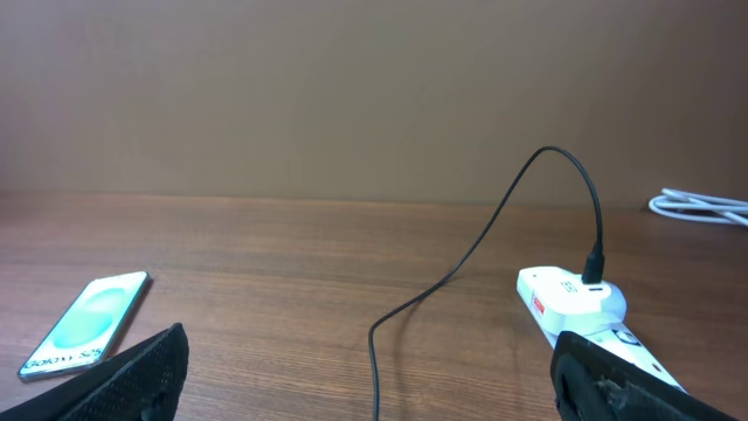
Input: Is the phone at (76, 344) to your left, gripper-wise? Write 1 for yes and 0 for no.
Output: 1
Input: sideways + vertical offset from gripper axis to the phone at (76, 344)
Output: 27.8 cm left / 19.1 cm down
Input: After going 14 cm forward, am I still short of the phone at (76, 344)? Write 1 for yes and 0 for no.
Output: 1
